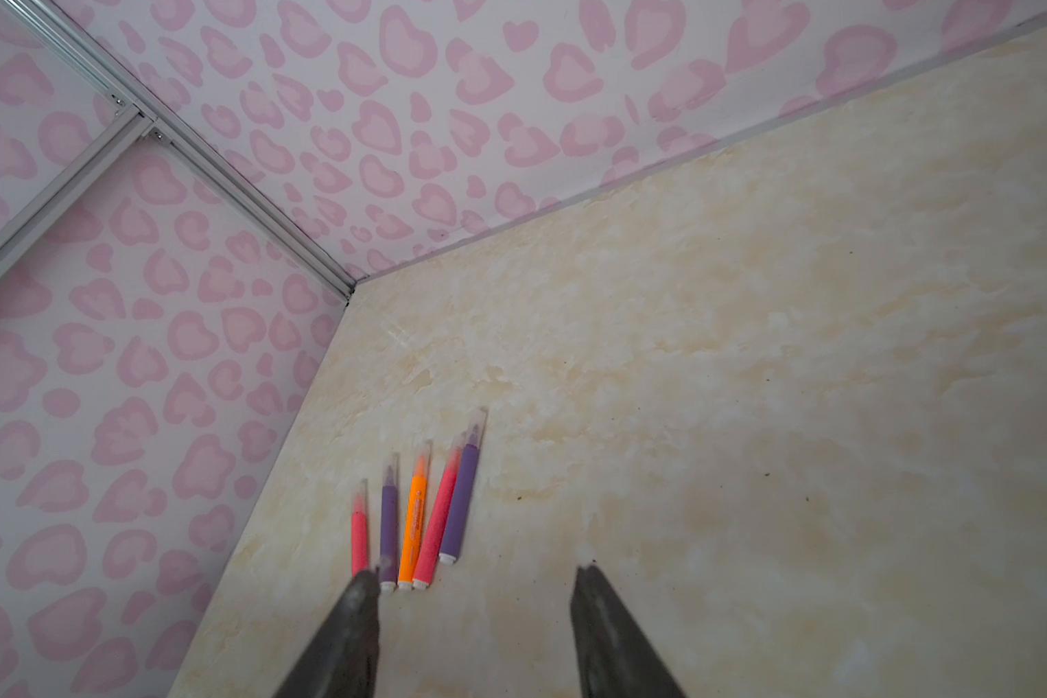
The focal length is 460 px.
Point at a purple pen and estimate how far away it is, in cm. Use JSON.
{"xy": [451, 548], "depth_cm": 40.0}
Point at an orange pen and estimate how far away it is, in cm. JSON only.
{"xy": [423, 451], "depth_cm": 50.1}
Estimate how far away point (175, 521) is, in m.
0.653
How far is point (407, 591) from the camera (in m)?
0.414
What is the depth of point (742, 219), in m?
0.417
